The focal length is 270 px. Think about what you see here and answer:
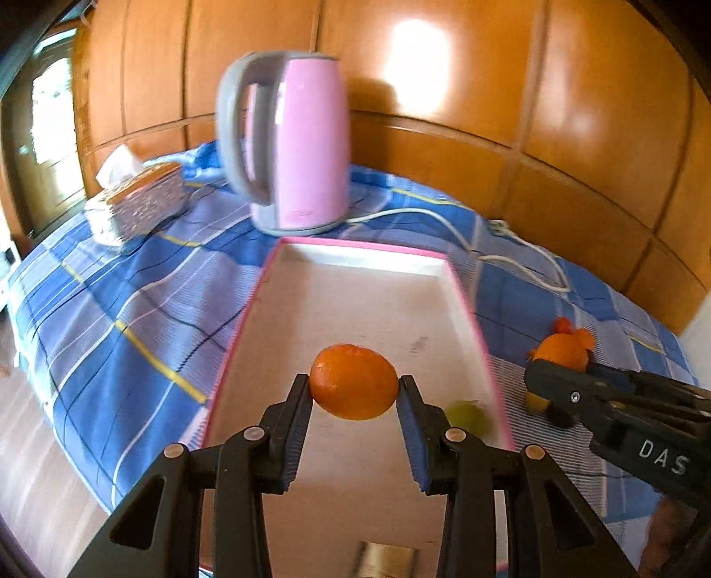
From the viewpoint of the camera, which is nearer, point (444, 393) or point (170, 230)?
point (444, 393)

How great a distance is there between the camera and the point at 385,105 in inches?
14.74

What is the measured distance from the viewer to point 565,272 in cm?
37.5

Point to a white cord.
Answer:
(505, 258)

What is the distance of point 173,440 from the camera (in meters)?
0.139

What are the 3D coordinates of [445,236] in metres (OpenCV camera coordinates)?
(0.140, -0.111, 0.387)

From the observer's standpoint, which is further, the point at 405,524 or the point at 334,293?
the point at 334,293

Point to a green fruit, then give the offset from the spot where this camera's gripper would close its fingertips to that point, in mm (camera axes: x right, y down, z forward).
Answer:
(467, 416), offset (72, 32, 21)

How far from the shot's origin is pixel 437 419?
86mm

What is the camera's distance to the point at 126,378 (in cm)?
16.3

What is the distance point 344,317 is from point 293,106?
9.11 inches

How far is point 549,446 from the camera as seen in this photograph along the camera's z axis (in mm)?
164

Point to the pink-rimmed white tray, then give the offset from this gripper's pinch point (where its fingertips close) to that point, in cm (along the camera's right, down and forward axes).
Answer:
[356,306], offset (0.3, -3.7, 12.3)

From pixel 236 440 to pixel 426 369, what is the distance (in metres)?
0.169

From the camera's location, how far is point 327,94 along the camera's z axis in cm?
23.5

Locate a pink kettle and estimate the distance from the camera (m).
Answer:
(289,155), 0.264 m

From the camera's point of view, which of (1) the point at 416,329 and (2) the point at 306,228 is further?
(2) the point at 306,228

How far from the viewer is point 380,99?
1.212ft

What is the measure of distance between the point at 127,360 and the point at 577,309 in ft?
1.755

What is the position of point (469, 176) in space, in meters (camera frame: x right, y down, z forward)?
(0.206, -0.235, 0.410)

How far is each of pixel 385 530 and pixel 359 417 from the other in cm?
8.7

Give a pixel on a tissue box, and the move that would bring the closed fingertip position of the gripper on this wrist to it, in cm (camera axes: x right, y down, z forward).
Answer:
(138, 199), offset (-31.7, -19.7, 15.6)
